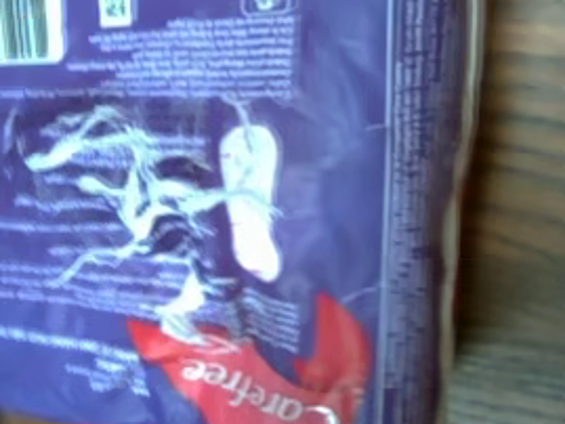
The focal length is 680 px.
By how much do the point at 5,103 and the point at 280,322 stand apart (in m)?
0.081

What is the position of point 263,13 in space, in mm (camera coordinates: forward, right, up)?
(124, -3, 37)

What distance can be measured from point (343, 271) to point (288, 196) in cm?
1.7

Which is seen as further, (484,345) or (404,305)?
(484,345)

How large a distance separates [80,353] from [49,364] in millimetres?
11

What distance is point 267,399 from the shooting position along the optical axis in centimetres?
14.1

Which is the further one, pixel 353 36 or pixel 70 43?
pixel 70 43

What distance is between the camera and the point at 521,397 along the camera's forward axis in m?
0.172

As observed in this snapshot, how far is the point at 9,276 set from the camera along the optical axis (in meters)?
0.168

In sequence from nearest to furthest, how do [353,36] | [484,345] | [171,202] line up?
[353,36] → [171,202] → [484,345]

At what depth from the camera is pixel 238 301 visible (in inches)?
5.49

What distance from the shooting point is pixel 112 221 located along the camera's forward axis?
0.150m

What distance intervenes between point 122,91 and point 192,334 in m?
0.054

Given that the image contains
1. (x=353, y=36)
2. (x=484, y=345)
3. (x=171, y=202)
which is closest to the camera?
(x=353, y=36)

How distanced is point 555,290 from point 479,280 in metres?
0.018

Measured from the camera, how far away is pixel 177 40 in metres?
0.134

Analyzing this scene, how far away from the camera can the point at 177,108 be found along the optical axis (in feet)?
0.448

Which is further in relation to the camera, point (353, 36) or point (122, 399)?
point (122, 399)

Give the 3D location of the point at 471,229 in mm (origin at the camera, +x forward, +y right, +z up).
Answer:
(168, 47, -4)

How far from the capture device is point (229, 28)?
12.8 cm

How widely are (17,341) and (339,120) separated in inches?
4.08

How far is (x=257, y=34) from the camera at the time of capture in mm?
126

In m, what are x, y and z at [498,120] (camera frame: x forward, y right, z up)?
(0.160, 0.051, 0.022)
